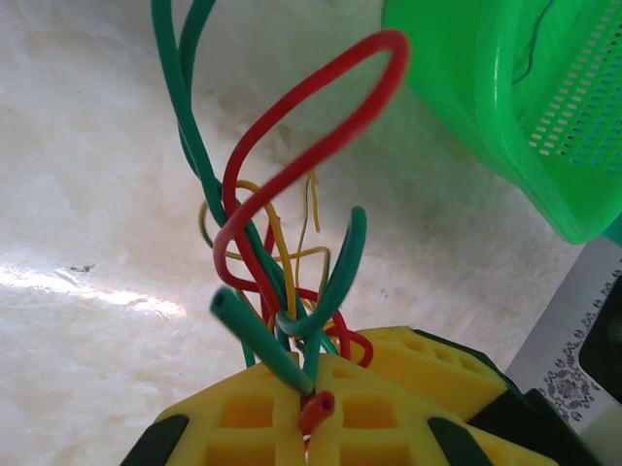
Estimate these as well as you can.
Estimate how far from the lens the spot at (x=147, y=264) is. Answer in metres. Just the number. 0.192
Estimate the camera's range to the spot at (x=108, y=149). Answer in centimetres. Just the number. 16.2
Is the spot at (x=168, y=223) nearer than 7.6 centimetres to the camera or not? Nope
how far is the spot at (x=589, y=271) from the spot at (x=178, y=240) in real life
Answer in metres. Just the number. 0.730
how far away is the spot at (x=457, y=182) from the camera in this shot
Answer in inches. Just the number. 12.7
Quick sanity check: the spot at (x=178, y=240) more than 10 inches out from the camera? Nope
